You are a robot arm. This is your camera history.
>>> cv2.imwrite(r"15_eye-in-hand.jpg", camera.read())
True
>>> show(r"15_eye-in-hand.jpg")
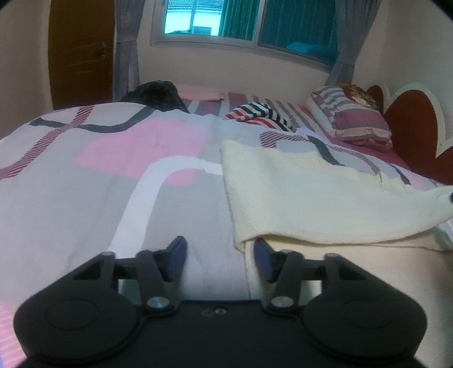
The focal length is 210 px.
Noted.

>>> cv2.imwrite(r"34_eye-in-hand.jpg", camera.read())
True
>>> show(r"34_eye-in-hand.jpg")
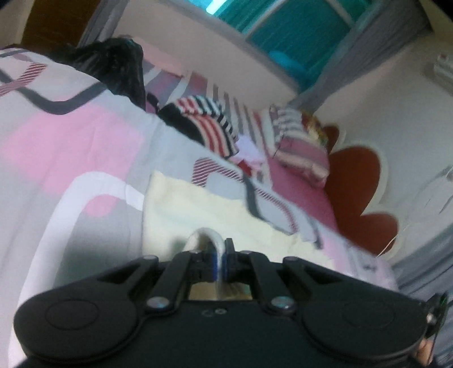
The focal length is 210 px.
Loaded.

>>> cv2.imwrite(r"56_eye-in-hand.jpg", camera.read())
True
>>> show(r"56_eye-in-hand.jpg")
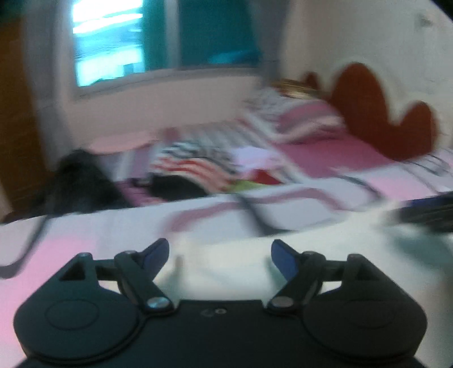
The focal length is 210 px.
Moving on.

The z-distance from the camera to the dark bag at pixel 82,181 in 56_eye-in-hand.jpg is 548 millimetres.
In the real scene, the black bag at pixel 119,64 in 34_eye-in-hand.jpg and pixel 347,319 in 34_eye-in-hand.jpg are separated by 732 millimetres, point to point.
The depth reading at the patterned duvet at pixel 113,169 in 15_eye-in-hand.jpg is 204 millimetres.
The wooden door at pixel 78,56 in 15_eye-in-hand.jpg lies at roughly 1319 millimetres from the camera.
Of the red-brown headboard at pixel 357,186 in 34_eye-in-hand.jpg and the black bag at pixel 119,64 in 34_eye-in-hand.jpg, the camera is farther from the red-brown headboard.
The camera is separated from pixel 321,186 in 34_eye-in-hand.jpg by 1467 millimetres.
